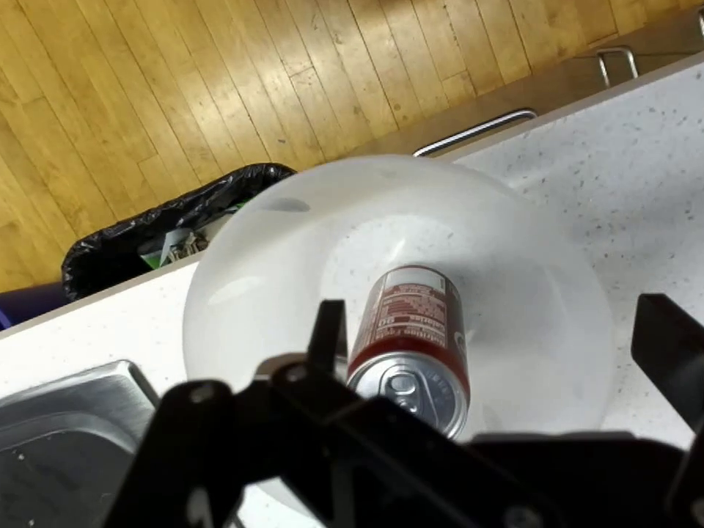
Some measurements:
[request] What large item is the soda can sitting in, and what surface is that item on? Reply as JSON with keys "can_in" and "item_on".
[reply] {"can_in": "translucent white bowl", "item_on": "speckled counter"}
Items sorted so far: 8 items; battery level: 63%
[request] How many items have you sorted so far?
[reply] 8 items
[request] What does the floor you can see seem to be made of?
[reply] The floor seems to be made of wooden planks.
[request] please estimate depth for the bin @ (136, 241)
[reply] 0.81 metres
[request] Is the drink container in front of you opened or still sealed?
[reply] Still sealed
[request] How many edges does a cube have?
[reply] 12 edges
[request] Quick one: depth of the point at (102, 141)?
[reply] 1.24 metres
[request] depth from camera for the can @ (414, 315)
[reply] 0.25 metres
